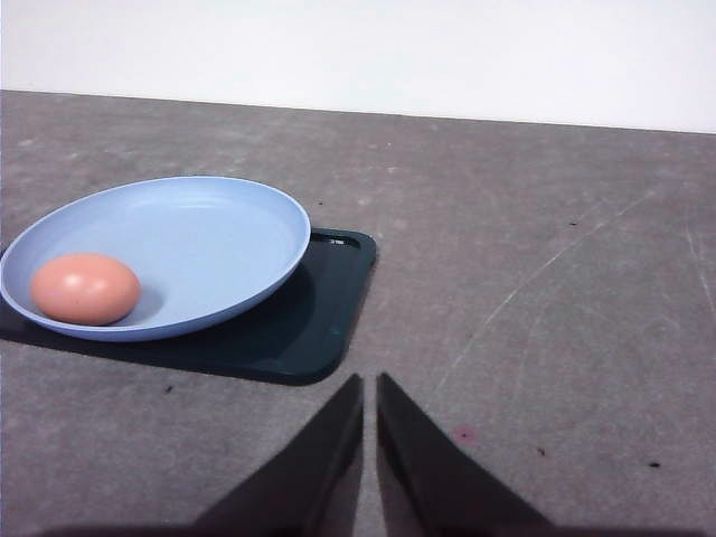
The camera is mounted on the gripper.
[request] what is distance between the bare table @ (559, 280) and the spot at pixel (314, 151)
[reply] Approximately 32.3cm.
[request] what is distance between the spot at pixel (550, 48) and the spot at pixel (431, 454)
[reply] Approximately 66.3cm.
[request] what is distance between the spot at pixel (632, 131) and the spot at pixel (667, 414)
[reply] Approximately 50.5cm.
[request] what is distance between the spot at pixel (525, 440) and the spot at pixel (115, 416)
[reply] Approximately 20.8cm.
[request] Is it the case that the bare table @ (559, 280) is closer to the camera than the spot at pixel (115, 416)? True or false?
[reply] False.
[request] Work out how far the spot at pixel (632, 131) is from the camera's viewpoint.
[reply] Approximately 66.2cm.
